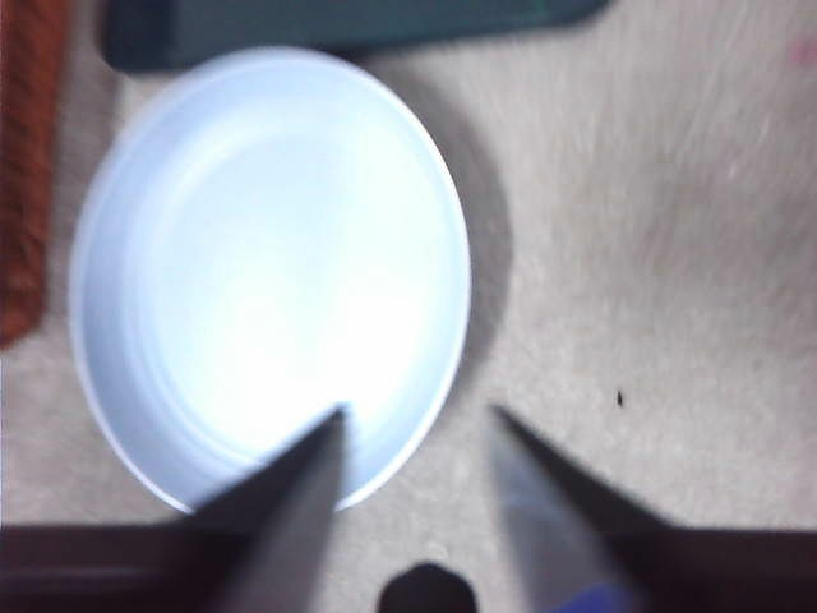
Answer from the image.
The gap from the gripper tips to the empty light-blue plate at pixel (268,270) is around sixteen centimetres.
